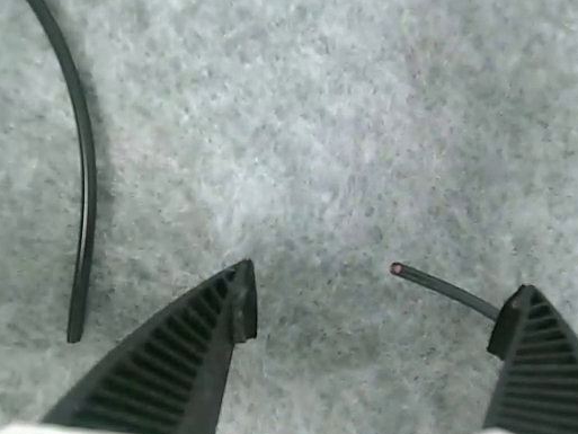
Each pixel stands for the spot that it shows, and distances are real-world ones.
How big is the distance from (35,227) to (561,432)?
11.9 centimetres

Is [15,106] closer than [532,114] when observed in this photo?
Yes

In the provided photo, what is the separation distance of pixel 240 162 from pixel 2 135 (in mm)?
58

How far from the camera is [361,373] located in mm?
146

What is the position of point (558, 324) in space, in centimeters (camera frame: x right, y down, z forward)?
(5.5, 2.2, 10.4)

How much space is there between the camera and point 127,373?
0.288 feet

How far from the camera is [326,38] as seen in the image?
0.14 m

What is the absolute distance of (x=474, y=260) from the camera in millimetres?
150

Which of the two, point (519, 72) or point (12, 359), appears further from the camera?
point (519, 72)

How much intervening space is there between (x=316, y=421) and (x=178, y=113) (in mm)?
92

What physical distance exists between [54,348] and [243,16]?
98 mm

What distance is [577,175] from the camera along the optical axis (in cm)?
15.5

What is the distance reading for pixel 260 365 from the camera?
140 millimetres

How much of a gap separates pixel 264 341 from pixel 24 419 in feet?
0.20

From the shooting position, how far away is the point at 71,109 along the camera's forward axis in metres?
0.13

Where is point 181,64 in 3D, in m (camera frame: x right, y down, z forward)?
(-0.028, -0.039, 0.131)

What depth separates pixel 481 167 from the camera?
14.9 centimetres

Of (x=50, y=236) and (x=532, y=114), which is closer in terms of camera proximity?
(x=50, y=236)

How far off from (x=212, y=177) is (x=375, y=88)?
5.2cm

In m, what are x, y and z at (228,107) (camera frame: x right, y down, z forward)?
(-0.016, -0.029, 0.134)

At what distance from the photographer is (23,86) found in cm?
12.4
